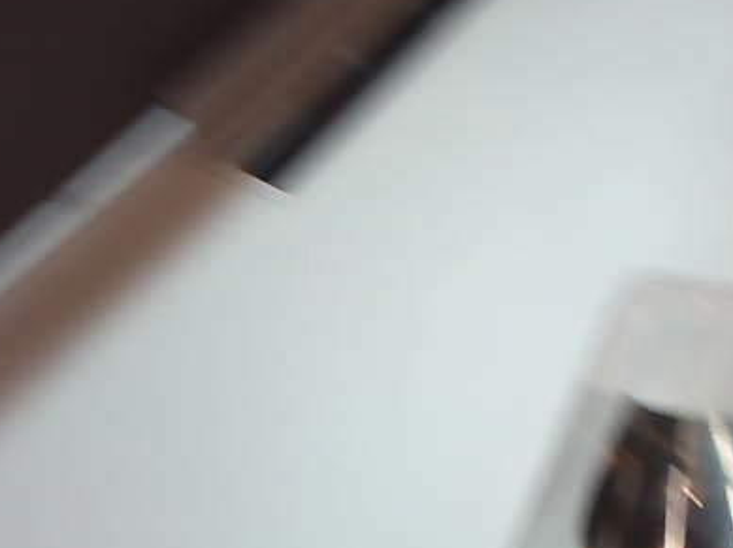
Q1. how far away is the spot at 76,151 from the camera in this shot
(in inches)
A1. 28.3in

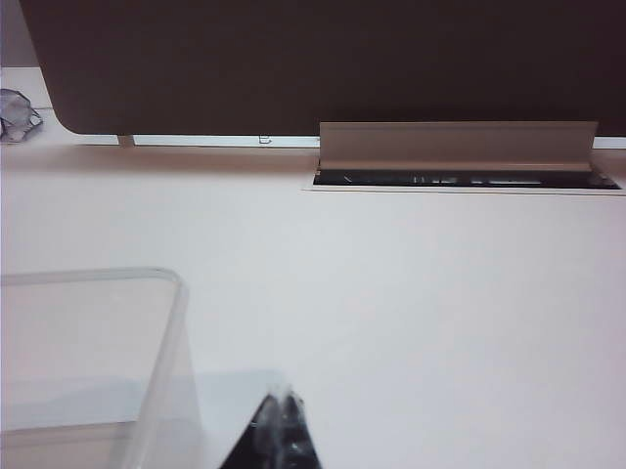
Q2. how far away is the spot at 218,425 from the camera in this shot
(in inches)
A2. 10.4in

